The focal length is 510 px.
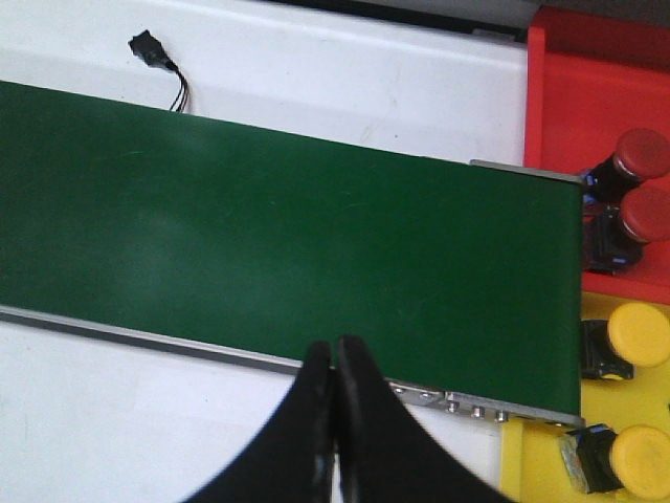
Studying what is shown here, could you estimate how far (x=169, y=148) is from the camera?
1.101ft

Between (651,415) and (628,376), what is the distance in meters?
0.057

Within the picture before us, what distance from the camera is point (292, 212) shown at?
0.325 meters

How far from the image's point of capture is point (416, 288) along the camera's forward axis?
31.1 cm

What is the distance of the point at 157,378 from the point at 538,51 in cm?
38.9

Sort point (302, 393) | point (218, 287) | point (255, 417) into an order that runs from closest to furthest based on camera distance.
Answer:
1. point (302, 393)
2. point (218, 287)
3. point (255, 417)

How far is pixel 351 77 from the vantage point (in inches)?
17.64

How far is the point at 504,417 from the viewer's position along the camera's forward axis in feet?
0.959

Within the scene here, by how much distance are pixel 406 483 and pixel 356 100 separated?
40.5 cm

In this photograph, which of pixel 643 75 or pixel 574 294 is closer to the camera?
pixel 574 294

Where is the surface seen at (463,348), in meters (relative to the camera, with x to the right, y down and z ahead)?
(0.076, 0.063, 0.299)

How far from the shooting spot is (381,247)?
0.319m

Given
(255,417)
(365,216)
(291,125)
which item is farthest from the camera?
(291,125)

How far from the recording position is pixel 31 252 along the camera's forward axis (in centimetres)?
30.8

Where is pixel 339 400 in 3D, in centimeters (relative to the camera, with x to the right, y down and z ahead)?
(0.1, 2.8, 9.0)

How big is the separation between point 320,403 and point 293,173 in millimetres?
259

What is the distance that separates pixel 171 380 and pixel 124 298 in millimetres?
82

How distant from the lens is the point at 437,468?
0.067 meters

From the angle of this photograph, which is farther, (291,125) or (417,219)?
(291,125)

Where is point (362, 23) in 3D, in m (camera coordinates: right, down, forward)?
(0.028, -0.195, 0.468)

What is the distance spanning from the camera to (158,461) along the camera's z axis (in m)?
0.335

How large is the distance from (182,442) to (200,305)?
0.342 feet
